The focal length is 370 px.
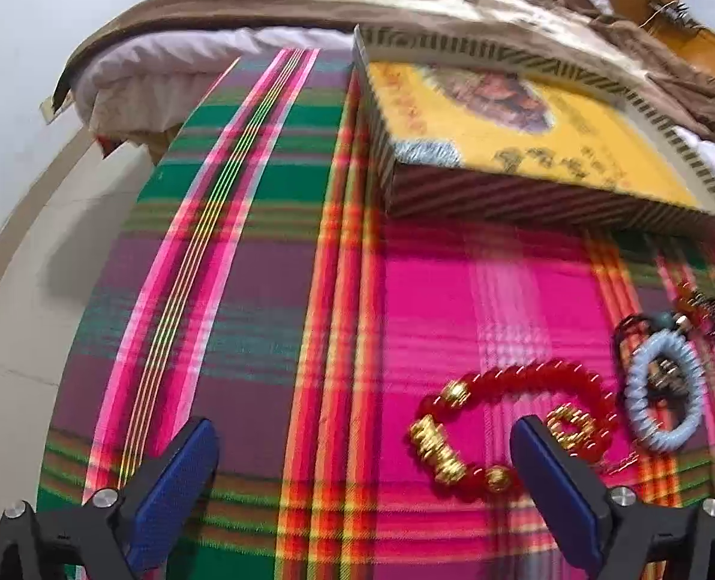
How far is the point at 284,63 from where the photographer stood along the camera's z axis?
0.293 m

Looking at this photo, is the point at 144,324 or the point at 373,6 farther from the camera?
the point at 373,6

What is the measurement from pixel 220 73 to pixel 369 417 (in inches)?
21.72

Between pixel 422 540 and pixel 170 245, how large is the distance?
0.163 m

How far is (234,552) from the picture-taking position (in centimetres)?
9.1

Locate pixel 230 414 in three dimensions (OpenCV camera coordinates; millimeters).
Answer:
(-45, 43, 118)

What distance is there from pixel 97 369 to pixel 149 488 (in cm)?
8.0

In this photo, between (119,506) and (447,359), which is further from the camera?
(447,359)

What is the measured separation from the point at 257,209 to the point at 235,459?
0.118 metres

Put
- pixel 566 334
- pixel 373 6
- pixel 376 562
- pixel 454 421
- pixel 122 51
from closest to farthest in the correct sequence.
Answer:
1. pixel 376 562
2. pixel 454 421
3. pixel 566 334
4. pixel 122 51
5. pixel 373 6

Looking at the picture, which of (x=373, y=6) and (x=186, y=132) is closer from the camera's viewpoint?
(x=186, y=132)

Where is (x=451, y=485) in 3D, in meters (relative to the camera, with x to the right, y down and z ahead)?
(0.031, 0.063, 0.106)

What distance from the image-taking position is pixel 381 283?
0.155 meters

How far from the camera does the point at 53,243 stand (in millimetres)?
818

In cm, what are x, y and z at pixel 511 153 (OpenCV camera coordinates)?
(10.0, -9.1, 21.6)

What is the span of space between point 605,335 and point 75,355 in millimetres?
242

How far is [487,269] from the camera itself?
0.163 metres

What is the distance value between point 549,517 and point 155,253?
186 mm

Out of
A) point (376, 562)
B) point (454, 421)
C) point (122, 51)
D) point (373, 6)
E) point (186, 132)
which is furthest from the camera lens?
point (373, 6)

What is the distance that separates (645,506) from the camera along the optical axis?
0.053 metres

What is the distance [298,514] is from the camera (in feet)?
0.330

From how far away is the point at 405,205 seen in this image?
170mm

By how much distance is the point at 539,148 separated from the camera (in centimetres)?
22.5
